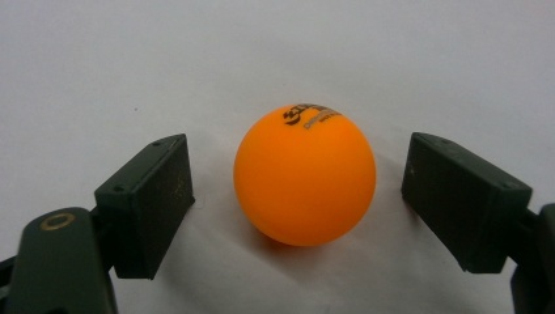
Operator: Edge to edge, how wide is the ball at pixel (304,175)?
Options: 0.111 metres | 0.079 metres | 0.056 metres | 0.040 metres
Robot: 0.040 metres
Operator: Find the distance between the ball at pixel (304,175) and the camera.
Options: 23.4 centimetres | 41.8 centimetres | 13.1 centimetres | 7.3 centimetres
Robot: 7.3 centimetres
